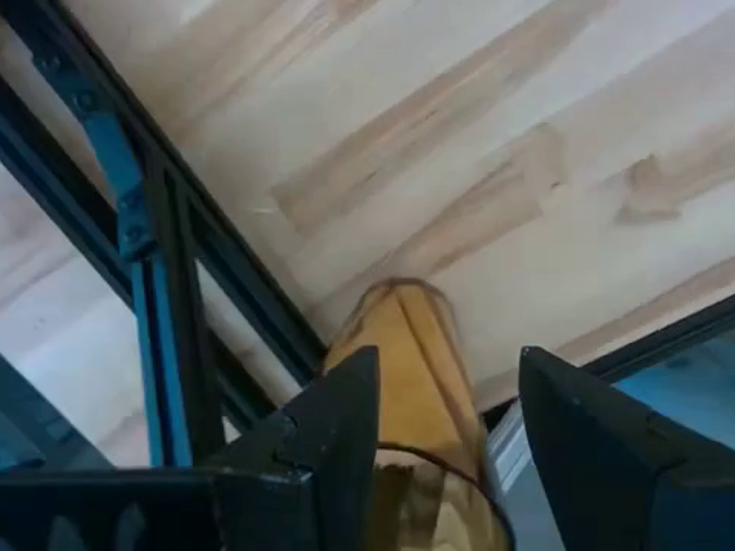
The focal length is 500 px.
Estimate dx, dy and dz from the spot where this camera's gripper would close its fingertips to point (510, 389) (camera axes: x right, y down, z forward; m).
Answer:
(0.073, 0.053, 0.202)

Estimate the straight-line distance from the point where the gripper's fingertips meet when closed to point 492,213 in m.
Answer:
0.18

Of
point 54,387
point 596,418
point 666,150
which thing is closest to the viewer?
point 596,418

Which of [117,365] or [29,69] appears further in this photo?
[117,365]

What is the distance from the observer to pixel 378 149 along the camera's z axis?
26.6 cm

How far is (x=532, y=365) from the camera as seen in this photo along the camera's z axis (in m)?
0.09

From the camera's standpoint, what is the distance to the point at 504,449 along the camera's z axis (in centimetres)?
27.9

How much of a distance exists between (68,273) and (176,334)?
15.3 cm

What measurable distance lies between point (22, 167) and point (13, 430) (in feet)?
5.31

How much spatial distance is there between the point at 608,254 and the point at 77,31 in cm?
30.2

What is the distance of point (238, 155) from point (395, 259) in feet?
0.34

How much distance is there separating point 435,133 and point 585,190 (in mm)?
86

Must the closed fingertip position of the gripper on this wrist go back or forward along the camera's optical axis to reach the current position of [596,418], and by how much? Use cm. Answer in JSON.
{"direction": "back", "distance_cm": 3.9}

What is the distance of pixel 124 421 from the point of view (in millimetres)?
366

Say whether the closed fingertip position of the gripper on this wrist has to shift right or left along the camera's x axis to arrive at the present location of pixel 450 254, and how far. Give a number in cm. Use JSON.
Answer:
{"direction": "right", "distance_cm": 3.0}

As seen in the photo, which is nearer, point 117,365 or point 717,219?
point 717,219

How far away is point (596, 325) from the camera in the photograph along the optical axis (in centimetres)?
28.6

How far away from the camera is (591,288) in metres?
0.28

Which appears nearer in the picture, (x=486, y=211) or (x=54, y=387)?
(x=486, y=211)

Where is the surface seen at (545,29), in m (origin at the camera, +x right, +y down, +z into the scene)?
(0.086, -0.118, 0.232)

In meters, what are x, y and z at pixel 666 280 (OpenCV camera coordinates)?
(0.171, 0.003, 0.270)

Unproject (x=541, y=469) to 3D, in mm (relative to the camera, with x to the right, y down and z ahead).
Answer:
(33, 36, 90)

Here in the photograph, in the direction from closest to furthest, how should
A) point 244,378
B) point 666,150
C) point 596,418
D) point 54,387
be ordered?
1. point 596,418
2. point 666,150
3. point 244,378
4. point 54,387

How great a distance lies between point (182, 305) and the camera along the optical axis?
8.96 inches

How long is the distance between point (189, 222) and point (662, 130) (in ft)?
0.81

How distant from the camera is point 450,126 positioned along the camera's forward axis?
0.26 m

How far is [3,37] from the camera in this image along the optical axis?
272mm
